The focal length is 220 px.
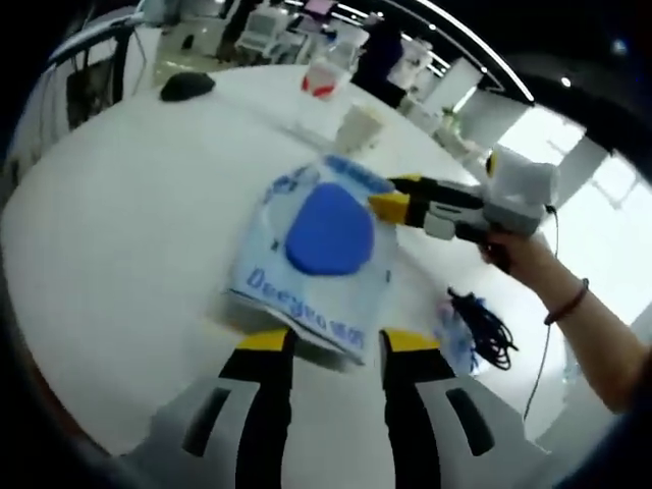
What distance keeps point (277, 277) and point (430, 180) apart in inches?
7.99

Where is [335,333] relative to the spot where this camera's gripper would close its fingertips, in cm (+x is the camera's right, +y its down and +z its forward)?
(0.3, 1.0, 0.5)

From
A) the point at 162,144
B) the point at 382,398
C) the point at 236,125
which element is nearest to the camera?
the point at 382,398

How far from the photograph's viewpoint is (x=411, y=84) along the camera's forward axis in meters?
1.92

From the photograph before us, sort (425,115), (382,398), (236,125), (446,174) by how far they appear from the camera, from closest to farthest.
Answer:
(382,398) < (236,125) < (446,174) < (425,115)

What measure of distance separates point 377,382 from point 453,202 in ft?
0.64

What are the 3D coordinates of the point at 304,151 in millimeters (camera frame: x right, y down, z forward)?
(-39, -112, 260)

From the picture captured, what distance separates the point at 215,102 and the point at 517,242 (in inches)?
16.45

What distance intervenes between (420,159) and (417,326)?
463 millimetres

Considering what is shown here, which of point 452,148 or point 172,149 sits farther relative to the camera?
point 452,148

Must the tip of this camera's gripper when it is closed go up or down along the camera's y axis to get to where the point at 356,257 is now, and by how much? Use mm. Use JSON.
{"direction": "up", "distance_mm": 35}

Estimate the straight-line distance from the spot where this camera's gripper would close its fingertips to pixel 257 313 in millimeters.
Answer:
48

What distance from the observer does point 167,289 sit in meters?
0.10

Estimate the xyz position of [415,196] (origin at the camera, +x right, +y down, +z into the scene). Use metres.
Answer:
(0.086, -0.046, 0.218)

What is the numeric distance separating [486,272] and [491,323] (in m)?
0.18

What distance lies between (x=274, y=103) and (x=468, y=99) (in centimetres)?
645.6

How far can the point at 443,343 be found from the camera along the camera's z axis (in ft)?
0.61

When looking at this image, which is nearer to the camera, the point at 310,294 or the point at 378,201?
the point at 310,294

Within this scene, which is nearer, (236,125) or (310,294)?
(310,294)

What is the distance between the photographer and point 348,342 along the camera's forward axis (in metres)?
0.13

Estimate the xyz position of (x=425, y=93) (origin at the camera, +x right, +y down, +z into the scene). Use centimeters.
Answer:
(229.8, -370.0, 423.5)

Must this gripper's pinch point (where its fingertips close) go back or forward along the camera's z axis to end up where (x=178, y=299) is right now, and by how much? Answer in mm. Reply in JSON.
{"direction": "back", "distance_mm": 20}

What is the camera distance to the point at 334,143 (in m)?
0.29

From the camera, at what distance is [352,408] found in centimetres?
11.5

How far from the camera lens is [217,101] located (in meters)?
0.24

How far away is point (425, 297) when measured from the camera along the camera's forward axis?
0.21 m

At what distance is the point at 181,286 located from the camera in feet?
0.36
